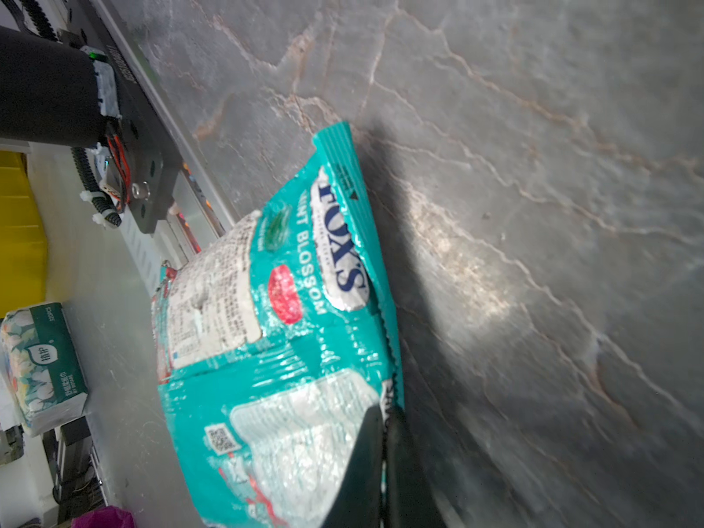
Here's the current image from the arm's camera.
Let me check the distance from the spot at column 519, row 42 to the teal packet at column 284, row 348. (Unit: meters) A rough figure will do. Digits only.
0.11
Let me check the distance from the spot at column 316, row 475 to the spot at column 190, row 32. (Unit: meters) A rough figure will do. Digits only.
0.22
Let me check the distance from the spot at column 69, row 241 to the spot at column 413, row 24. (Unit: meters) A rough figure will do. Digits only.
0.49
